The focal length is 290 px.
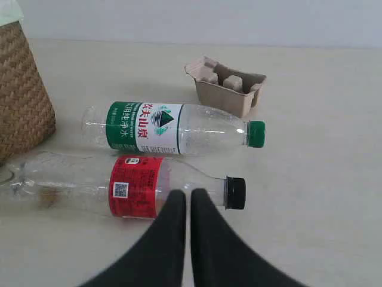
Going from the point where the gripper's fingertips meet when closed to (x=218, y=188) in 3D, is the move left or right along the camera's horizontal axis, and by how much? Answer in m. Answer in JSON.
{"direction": "right", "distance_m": 0.029}

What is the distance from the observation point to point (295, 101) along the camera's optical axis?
468mm

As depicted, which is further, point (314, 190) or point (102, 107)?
point (102, 107)

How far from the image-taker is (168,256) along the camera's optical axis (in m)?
0.072

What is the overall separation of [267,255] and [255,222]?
0.036 meters

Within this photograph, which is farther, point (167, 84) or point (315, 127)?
point (167, 84)

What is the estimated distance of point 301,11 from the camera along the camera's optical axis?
583 millimetres

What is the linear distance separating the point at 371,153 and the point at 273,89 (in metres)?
0.183

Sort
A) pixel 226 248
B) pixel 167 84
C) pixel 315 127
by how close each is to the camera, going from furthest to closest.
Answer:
pixel 167 84, pixel 315 127, pixel 226 248

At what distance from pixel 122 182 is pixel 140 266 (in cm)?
22.1

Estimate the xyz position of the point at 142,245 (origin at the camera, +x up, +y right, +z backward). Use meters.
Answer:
(-0.030, -0.013, -0.078)

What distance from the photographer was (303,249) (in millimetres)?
278

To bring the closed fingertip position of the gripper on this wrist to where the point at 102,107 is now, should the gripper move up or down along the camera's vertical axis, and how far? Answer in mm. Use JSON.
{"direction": "up", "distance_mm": 62}

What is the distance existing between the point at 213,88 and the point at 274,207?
0.636 feet

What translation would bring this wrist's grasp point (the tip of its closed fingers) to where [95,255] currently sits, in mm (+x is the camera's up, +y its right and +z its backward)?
(-88, -90, -165)

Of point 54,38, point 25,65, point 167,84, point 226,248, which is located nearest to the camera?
point 226,248

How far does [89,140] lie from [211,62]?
0.230m

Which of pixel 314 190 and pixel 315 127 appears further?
pixel 315 127

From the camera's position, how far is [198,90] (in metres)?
0.458

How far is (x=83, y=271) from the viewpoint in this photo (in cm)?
27.4

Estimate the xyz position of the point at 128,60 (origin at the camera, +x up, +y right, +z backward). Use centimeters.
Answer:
(15.1, -13.2, -62.8)

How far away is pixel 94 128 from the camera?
1.237 feet

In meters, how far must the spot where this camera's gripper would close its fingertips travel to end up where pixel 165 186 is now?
0.165

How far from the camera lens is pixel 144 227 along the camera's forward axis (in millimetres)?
306

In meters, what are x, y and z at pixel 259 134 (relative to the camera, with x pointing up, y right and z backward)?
(-0.004, 0.082, -0.349)

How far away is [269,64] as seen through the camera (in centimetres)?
57.4

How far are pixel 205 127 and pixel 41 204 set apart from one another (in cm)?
20.8
